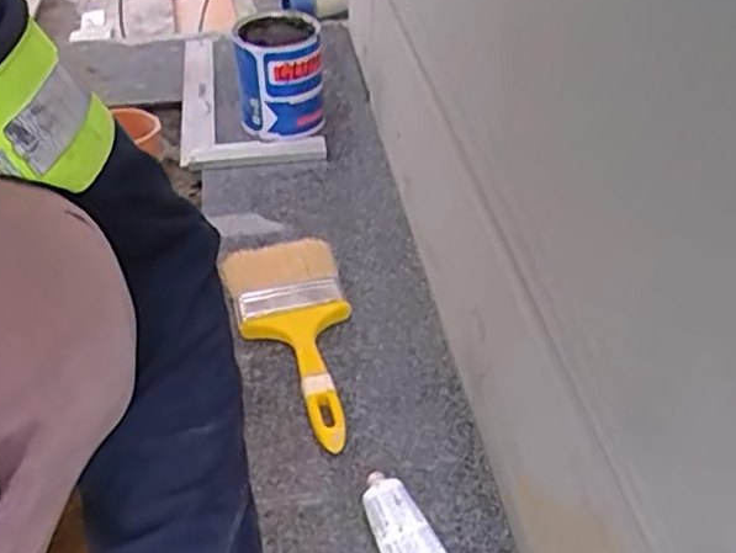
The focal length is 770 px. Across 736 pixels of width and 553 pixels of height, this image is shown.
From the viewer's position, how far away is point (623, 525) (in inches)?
13.96

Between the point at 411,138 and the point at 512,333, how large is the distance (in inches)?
11.85

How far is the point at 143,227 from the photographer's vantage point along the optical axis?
1.049ft

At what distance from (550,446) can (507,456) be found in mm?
98

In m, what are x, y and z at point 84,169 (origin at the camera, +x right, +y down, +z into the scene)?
(-0.103, -0.039, 0.281)

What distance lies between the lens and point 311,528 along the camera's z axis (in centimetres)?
53.0

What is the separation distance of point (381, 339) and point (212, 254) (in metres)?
0.348

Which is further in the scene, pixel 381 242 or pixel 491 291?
pixel 381 242

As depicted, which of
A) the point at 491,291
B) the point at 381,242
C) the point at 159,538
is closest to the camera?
the point at 159,538

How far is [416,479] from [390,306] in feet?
0.587

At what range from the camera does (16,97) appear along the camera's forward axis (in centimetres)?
25.8

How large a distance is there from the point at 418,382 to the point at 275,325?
0.130m

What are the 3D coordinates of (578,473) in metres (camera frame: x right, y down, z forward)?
(0.109, 0.102, 0.399)

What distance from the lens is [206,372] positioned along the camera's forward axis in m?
0.343

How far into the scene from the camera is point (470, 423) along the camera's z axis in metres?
0.594

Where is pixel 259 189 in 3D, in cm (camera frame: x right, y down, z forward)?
(-12.2, -9.8, 86.6)

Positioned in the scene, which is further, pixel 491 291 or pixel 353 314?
pixel 353 314

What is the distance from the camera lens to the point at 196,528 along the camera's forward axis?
310 millimetres

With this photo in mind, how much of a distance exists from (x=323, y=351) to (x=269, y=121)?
35.0 cm

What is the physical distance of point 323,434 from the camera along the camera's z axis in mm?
579

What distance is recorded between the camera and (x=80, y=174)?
0.279 m

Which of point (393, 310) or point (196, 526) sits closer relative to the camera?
point (196, 526)

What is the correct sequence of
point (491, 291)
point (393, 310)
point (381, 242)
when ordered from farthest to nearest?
point (381, 242)
point (393, 310)
point (491, 291)
